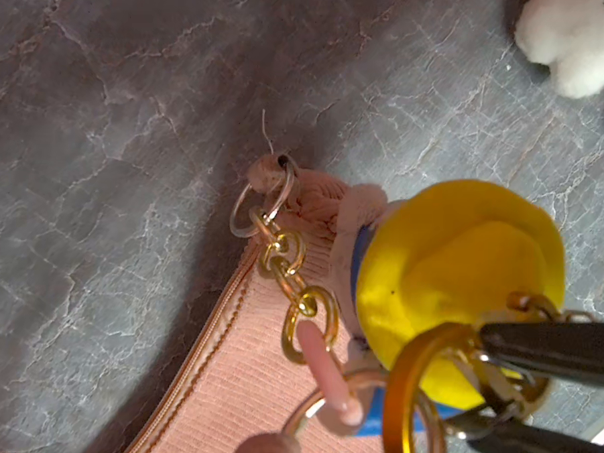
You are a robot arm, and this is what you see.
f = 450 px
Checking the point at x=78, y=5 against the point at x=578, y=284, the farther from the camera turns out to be the point at x=578, y=284.
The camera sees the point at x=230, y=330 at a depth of 21.8 centimeters.
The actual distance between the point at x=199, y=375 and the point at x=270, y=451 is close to 15.0 centimeters.
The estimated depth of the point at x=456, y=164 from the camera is 26.2 centimeters.
